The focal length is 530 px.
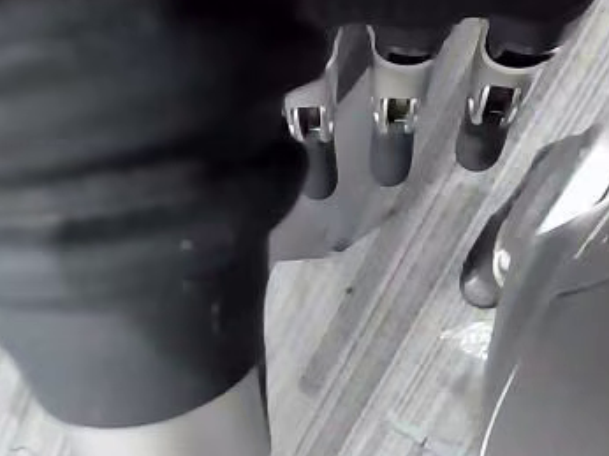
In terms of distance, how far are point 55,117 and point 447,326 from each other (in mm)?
612

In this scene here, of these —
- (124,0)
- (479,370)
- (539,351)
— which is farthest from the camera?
(479,370)

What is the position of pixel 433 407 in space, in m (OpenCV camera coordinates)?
(0.156, 0.217, 0.622)

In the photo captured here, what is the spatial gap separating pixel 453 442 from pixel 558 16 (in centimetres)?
62.0

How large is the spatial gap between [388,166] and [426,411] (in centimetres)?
51.9

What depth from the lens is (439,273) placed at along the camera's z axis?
2.022ft

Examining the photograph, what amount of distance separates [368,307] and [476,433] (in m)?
0.196

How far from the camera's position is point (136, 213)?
0.052 metres

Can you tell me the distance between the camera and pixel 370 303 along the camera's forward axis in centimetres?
65.1

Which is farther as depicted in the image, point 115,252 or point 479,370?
point 479,370

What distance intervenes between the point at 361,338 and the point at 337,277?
8.3cm

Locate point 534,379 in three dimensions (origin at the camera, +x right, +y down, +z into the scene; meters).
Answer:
(0.058, 0.038, 0.127)

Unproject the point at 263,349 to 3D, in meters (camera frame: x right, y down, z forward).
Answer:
(-0.006, 0.017, 0.075)

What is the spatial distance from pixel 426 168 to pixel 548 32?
1.711 feet

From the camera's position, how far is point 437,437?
622 millimetres

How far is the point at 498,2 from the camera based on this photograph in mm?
78

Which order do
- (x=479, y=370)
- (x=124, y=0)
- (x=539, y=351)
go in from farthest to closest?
(x=479, y=370) → (x=539, y=351) → (x=124, y=0)

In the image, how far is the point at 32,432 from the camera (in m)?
0.876

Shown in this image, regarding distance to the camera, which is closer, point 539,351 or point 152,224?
point 152,224

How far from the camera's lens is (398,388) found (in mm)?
639

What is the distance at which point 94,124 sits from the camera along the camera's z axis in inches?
1.85

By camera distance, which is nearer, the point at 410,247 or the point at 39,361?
the point at 39,361

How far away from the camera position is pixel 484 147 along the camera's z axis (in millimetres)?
162
